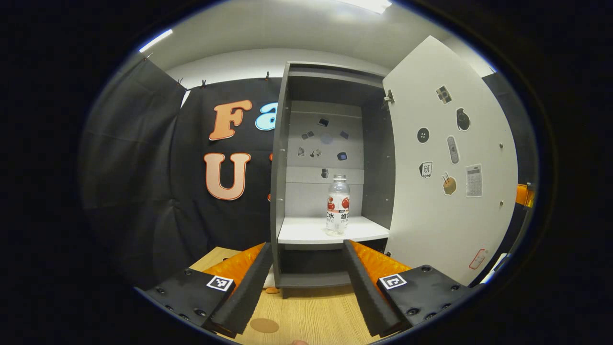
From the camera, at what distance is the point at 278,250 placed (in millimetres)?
397

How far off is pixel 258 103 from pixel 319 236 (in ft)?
3.185

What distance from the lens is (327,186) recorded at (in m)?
0.690

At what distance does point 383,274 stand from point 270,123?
96.8cm

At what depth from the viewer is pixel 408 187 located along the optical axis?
0.359 meters

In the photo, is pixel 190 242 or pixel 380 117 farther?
pixel 190 242

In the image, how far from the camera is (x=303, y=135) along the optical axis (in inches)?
27.66

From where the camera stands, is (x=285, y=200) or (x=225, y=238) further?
(x=225, y=238)

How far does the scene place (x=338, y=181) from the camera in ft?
1.433

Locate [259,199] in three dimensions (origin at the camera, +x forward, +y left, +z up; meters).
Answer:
(0.820, 0.259, -0.154)

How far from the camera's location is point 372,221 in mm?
549

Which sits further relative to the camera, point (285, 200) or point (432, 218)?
point (285, 200)

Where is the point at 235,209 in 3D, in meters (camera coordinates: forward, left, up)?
(0.813, 0.412, -0.226)

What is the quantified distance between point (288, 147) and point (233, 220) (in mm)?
584

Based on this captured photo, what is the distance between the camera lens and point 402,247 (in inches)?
12.73

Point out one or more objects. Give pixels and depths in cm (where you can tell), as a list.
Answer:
- grey cabinet (280, 158): 41.2 cm
- toy penguin (271, 287): 44.5 cm
- white shelf (306, 234): 43.4 cm
- brown round coaster (264, 325)
- clear bottle (338, 205)

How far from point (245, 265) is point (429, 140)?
1.416 ft

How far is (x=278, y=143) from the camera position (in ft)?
1.245
